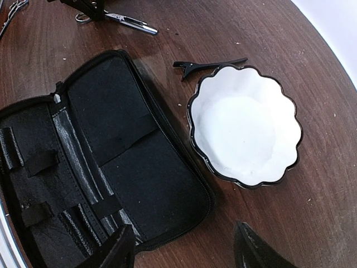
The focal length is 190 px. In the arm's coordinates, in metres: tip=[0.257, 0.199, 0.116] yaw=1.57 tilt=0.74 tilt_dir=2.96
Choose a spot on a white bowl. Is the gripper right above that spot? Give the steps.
White bowl: at (245, 134)
Where the gripper would land: (169, 214)
Error right in the picture ≈ 0.092 m
Error up in the picture ≈ 0.090 m
Picture right, in the arm's axes = (cos(yaw), sin(yaw)) = (cos(1.57), sin(1.57)) = (0.001, 1.000)
Picture up, in the arm's axes = (-sin(yaw), cos(yaw)) = (-1.000, 0.001)
Move = error right × picture right + error up × picture up = 0.092 × (0.001, 1.000) + 0.090 × (-1.000, 0.001) = (-0.090, 0.092) m
Goal = tip + move = (0.257, 0.199) + (-0.090, 0.092) = (0.167, 0.291) m
Distance to move = √((-0.090)² + 0.092²) = 0.129 m
Lined up (within 0.02 m)? 0.129 ≥ 0.02, so no
